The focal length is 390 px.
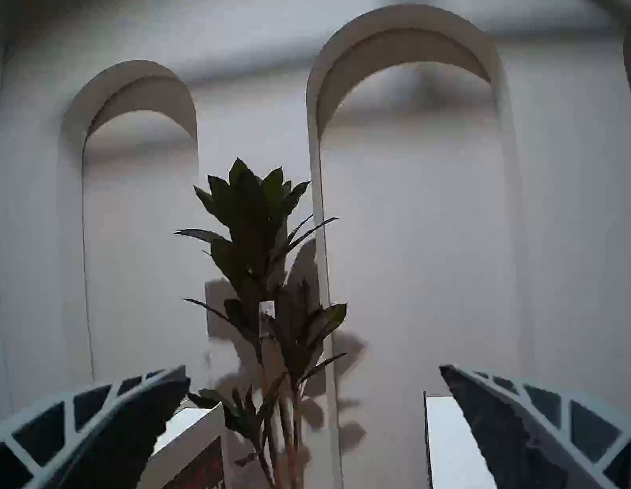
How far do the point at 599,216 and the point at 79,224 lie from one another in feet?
7.794

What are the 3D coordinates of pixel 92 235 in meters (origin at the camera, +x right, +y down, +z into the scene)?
(-1.176, -0.054, 1.965)

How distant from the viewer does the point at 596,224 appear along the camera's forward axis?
131.8 cm

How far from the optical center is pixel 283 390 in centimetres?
149.3

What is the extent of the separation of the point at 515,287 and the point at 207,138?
1446 millimetres

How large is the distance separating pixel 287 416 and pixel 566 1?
6.619 ft

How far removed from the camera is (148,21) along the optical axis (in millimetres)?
1751

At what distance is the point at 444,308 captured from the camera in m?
1.600

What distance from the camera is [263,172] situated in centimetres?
158.8

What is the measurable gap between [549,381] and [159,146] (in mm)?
2017

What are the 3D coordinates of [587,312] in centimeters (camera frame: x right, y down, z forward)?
(100.3, 24.7, 130.6)

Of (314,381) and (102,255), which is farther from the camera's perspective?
(102,255)

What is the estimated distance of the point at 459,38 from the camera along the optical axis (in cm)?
160.1

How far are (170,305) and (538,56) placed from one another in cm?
193.1

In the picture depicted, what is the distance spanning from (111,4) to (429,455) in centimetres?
235.8

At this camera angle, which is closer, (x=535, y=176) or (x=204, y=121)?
(x=535, y=176)

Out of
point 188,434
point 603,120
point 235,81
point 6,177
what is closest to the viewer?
point 188,434

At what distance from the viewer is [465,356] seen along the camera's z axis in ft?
5.145

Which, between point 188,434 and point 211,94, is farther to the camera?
point 211,94

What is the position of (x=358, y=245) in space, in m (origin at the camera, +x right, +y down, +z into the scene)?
(0.190, 0.000, 1.693)

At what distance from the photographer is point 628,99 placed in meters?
1.312

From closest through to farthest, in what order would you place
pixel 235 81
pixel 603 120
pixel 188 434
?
pixel 188 434 < pixel 603 120 < pixel 235 81

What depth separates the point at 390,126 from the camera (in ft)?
5.547
